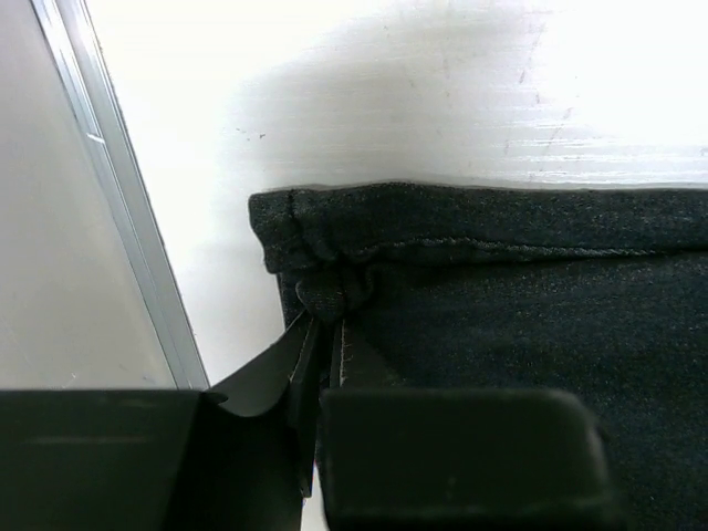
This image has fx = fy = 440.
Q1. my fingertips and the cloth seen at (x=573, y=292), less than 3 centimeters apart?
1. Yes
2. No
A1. 2.

